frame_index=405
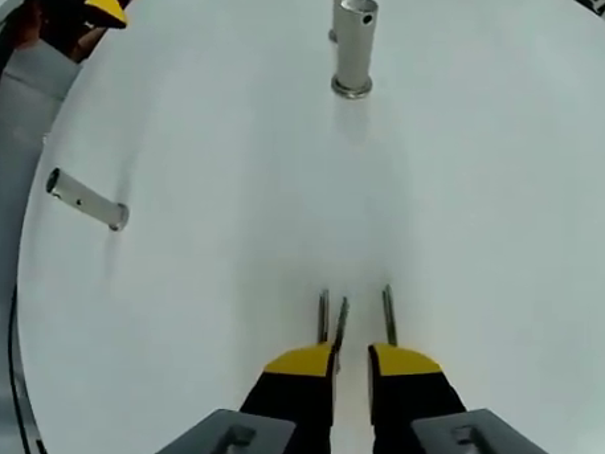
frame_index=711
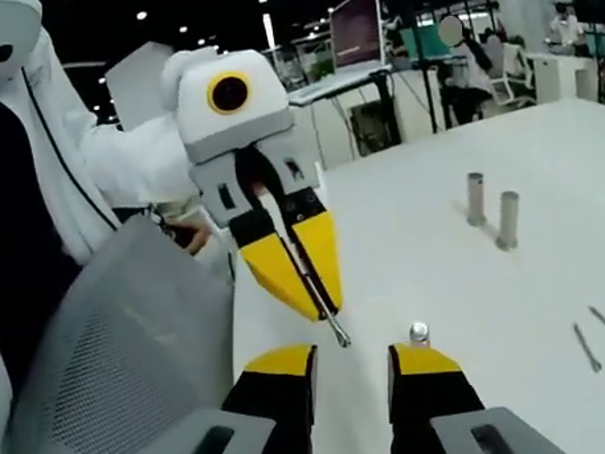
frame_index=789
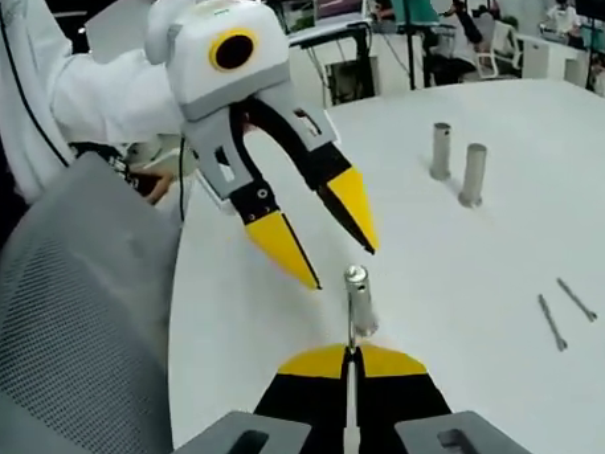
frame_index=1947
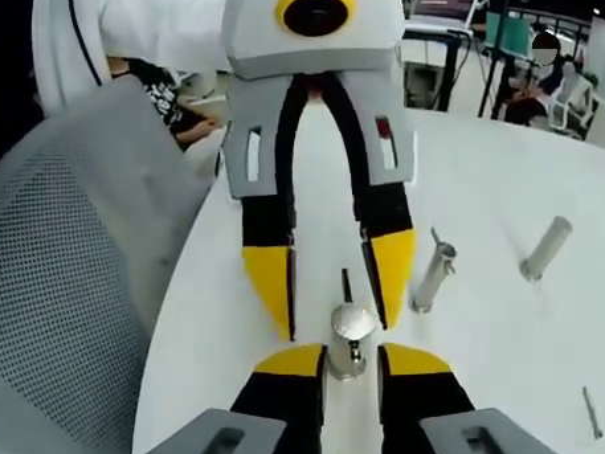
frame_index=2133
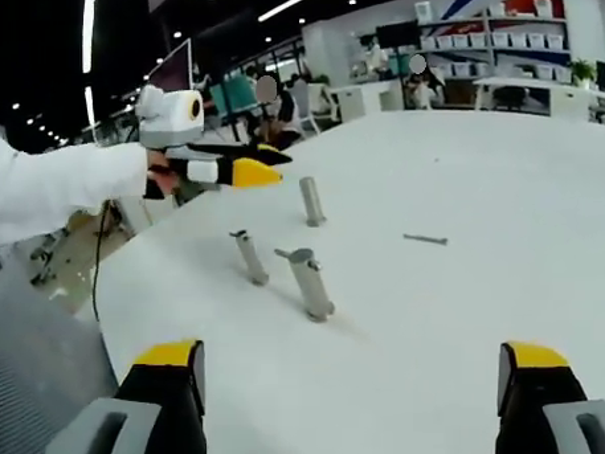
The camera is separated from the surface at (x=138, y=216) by 1950 millimetres.
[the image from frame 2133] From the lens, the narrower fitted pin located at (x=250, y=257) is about 282 millimetres away.
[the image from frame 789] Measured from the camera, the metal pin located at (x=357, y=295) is 155 millimetres away.
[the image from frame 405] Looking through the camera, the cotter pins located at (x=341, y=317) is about 128 millimetres away.
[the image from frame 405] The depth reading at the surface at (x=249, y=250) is 142 millimetres.
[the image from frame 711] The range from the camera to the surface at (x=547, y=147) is 373 millimetres.
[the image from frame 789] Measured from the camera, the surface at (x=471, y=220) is 236 millimetres away.
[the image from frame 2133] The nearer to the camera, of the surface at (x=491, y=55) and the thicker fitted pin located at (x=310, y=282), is the thicker fitted pin located at (x=310, y=282).
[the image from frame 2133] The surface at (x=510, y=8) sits 2691 millimetres from the camera.
